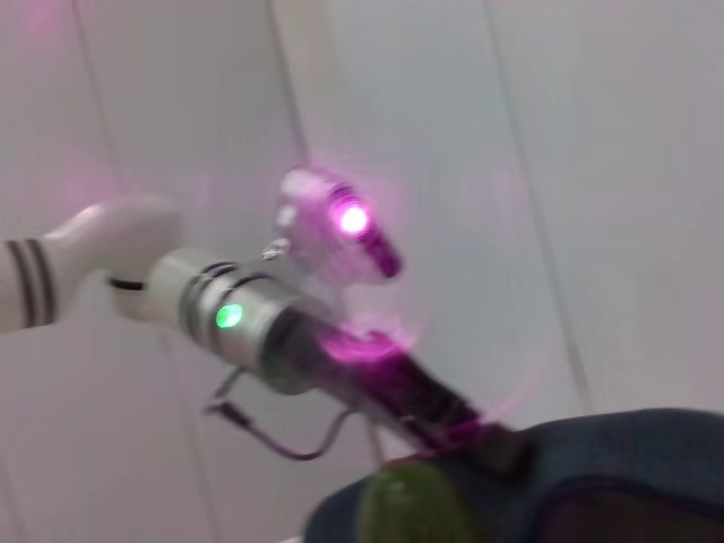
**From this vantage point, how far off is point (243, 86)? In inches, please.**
43.4 in

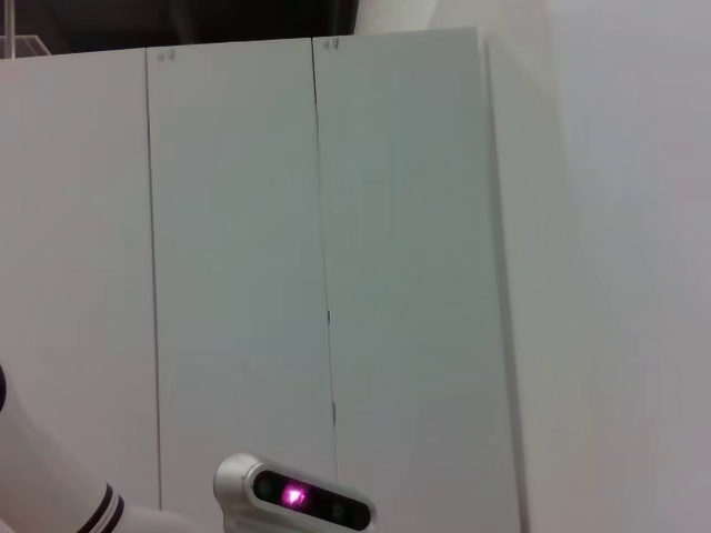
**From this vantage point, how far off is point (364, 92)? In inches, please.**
58.0 in

